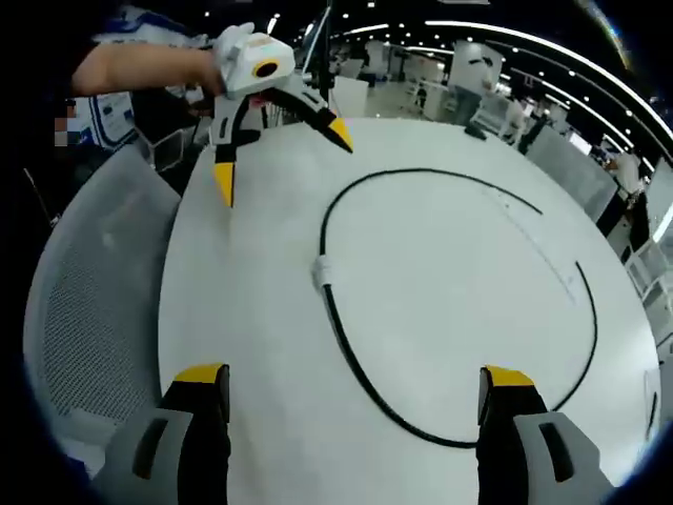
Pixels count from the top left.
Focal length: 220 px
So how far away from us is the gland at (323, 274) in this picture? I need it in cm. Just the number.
23
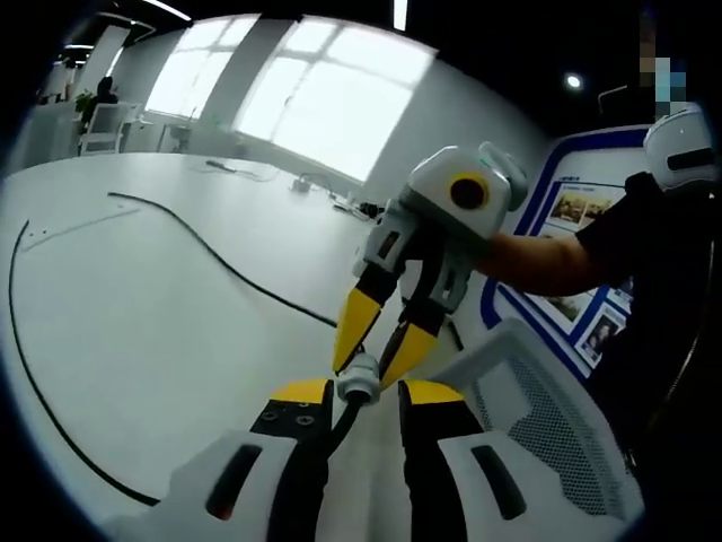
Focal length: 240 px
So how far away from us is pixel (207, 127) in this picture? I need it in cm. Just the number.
209
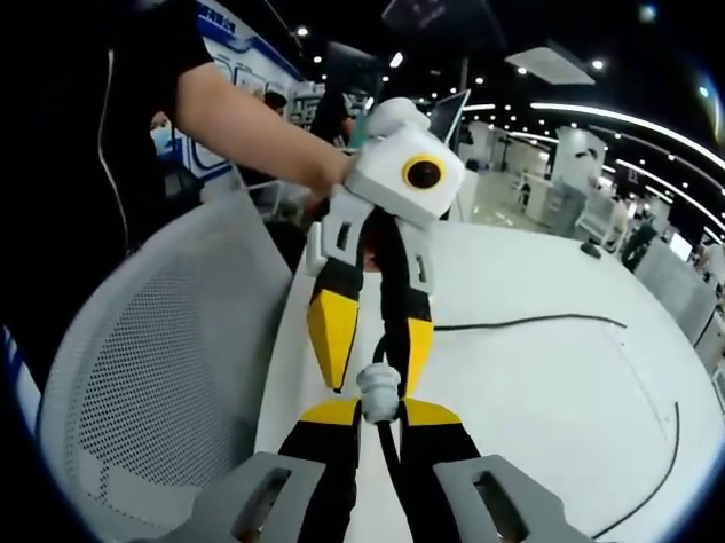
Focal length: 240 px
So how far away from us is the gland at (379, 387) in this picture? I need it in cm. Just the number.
11
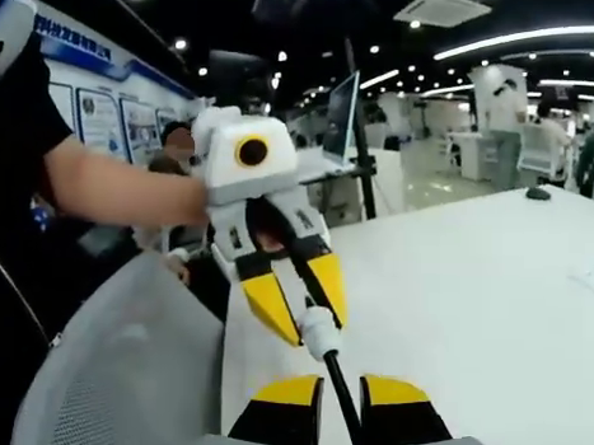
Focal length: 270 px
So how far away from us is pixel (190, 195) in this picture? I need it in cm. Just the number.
30
